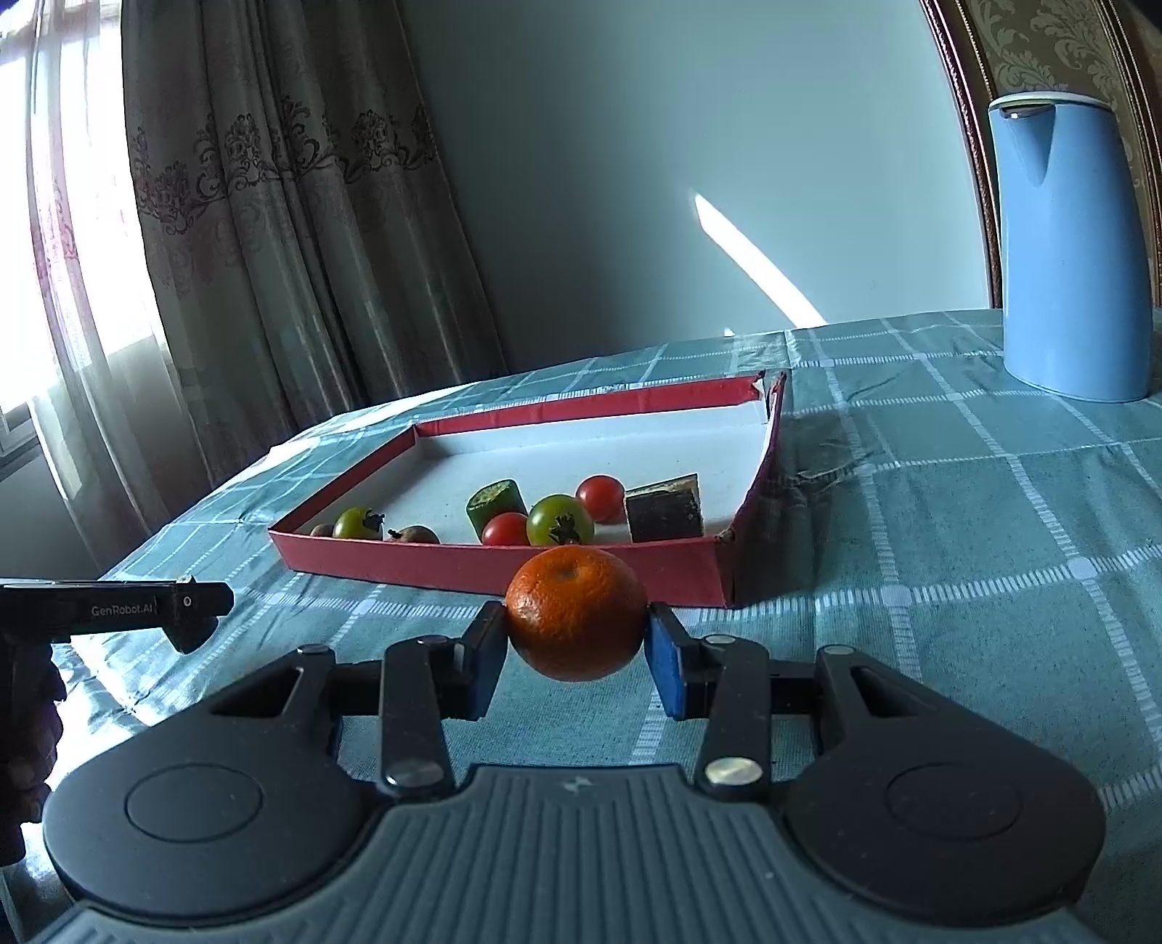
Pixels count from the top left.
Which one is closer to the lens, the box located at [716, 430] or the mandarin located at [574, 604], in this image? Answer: mandarin
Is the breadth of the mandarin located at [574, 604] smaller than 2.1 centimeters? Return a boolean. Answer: false
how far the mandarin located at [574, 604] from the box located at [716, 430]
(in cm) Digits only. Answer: 27.4
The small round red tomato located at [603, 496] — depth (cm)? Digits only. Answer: 29.2
